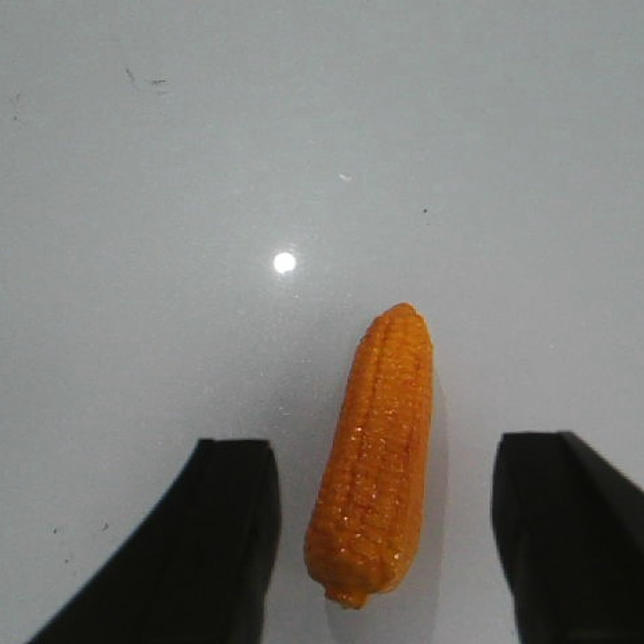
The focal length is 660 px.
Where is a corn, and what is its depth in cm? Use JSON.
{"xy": [366, 517], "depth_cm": 25.2}
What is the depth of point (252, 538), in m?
0.091
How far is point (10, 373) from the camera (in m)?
0.344
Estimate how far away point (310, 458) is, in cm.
32.1
